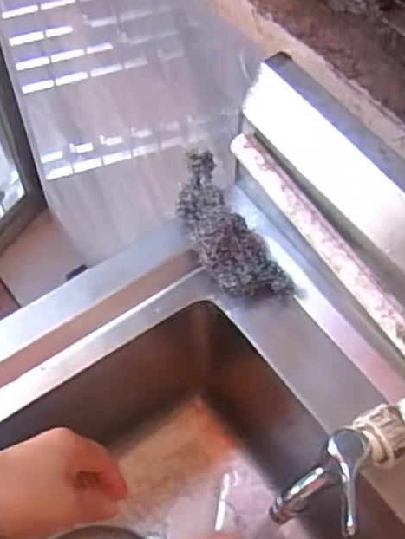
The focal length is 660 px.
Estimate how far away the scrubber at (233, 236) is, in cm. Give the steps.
Edge pixels: (189, 151), (279, 295)
Real size ≈ 14.2 cm
Size in pixels = √((279 − 189)² + (295 − 151)²) = 170 px
Distance = focal length × real size ÷ size in pixels = 660 × 14.2 ÷ 170 = 55.1 cm
